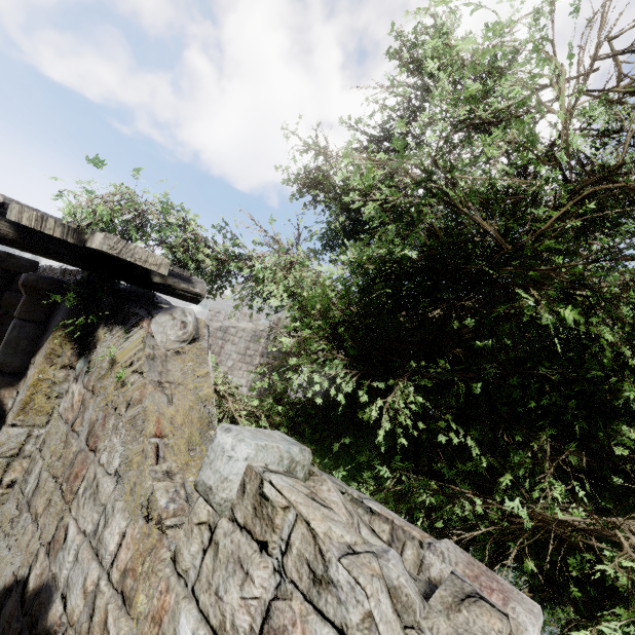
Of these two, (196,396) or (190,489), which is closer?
(190,489)

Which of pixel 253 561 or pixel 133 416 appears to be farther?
pixel 133 416

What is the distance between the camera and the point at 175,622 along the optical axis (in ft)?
4.61

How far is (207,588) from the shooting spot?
137 centimetres

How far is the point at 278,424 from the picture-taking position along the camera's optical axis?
4084 mm

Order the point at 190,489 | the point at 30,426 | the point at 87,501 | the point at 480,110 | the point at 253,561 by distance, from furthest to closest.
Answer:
1. the point at 30,426
2. the point at 480,110
3. the point at 87,501
4. the point at 190,489
5. the point at 253,561

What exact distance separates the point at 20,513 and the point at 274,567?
3958 mm

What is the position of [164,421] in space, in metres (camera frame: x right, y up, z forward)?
(-1.28, -0.88, 2.74)

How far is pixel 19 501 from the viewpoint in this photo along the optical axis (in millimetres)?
3631

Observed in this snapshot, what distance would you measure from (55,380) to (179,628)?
148 inches

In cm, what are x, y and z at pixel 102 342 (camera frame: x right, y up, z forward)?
(-244, -29, 373)

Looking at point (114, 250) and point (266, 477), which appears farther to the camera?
point (114, 250)

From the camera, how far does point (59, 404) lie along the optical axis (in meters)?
3.82

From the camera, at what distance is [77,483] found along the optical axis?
9.92 feet

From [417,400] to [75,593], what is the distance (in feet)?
9.78

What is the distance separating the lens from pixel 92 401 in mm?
3524

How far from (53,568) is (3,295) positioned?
696cm

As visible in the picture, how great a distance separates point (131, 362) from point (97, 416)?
2.30ft

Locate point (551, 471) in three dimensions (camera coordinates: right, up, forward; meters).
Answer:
(1.97, -1.30, 2.75)

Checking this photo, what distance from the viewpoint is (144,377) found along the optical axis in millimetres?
3012

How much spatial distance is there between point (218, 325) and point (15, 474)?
16451 millimetres

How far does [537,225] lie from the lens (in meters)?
2.22

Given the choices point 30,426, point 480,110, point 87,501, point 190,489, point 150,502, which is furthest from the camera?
point 30,426
